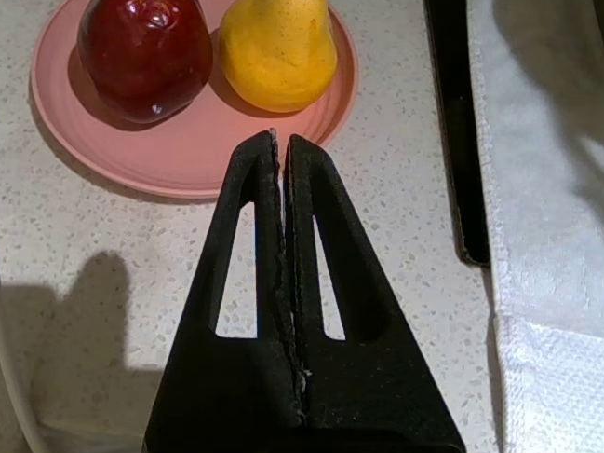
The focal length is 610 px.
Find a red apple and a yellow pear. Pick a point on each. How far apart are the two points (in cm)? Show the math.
Red apple: at (144, 46), depth: about 31.2 cm
Yellow pear: at (276, 34), depth: about 32.9 cm
Offset in the image plane: about 7.0 cm
Depth offset = 32.9 - 31.2 = 1.7 cm
Total distance = sqrt(offset in the image plane^2 + depth offset^2) = sqrt(7.0^2 + 1.7^2) = 7.2 cm
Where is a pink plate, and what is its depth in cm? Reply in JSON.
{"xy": [165, 157], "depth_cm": 36.0}
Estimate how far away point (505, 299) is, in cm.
32.1
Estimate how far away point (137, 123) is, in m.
0.371
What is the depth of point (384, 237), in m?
0.344
